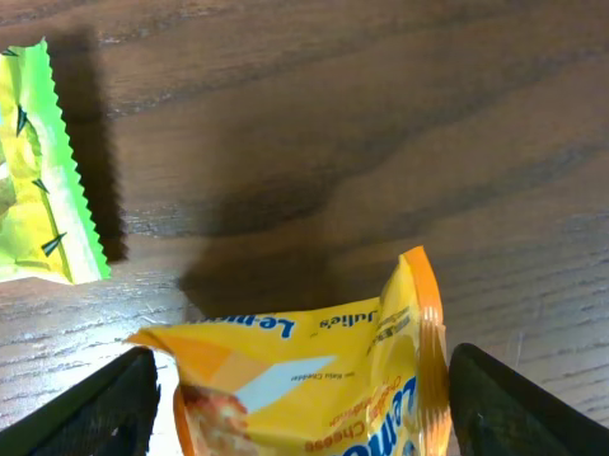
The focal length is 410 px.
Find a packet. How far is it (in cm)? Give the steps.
Location: (317, 382)
Opposite edges: (176, 426), (443, 347)
Size in pixels = sqrt((443 - 176)**2 + (426 - 347)**2) = 278 px
Actual size ~ 5.8 cm
Distance from the camera = focal length * actual size / size in pixels = 410 * 5.8 / 278 = 8.6 cm
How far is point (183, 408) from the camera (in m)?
0.084
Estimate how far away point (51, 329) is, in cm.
11.0
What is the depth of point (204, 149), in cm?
10.7
